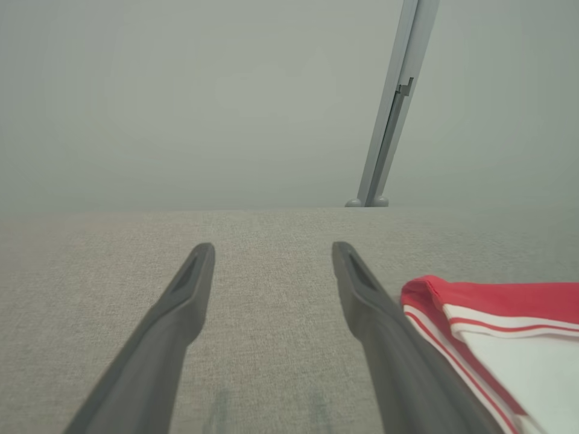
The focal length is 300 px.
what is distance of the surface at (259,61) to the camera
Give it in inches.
20 inches.
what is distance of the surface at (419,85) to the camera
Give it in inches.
24 inches.
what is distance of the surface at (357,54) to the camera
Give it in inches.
22 inches.
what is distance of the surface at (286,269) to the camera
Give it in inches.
10 inches.
